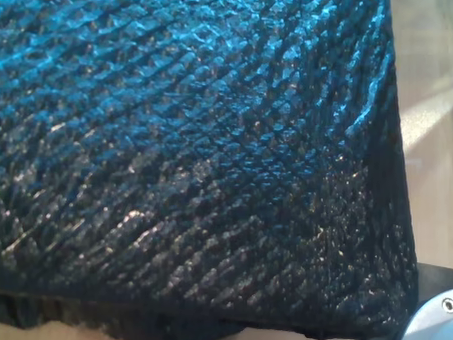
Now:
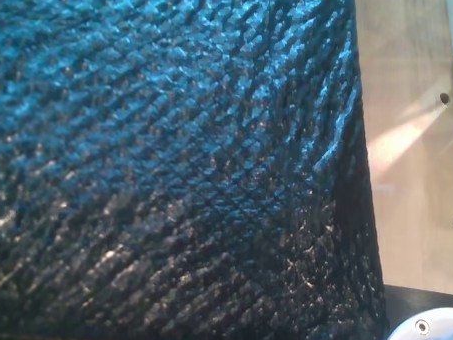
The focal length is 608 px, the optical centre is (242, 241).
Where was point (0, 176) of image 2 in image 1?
[21, 129]
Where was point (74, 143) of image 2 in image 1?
[98, 98]
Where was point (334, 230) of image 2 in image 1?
[366, 197]
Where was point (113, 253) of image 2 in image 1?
[137, 213]
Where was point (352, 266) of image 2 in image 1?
[384, 235]
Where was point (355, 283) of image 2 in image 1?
[387, 253]
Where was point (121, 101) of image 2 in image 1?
[147, 58]
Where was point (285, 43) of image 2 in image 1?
[317, 4]
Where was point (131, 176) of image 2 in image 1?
[157, 134]
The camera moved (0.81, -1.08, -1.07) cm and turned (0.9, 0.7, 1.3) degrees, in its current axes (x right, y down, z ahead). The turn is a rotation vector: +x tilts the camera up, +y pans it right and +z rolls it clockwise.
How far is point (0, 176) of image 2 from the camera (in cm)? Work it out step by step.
Match in image 1: (21, 129)
Lens distortion: small
With the camera's turn undone = (21, 129) rotated by (-0.9, -0.7, -1.3) degrees = (11, 143)
Parallax in y = 143 - 176 = -33 px
Pixels from centre = 143 - 241 = -98 px
Depth = (focal length × move down - pixels from centre × move ahead) / parallax = (608 × (-1.08) - (-98) × (-1.07)) / (-33) = (-656.64 - 104.86) / (-33) = -761.5 / (-33) = 23.1 cm
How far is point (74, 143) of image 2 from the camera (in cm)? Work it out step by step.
Match in image 1: (98, 98)
Lens distortion: small
With the camera's turn undone = (98, 98) rotated by (-0.9, -0.7, -1.3) degrees = (88, 111)
Parallax in y = 111 - 143 = -32 px
Pixels from centre = 111 - 241 = -130 px
Depth = (focal length × move down - pixels from centre × move ahead) / parallax = (608 × (-1.08) - (-130) × (-1.07)) / (-32) = (-656.64 - 139.1) / (-32) = -795.74 / (-32) = 24.9 cm
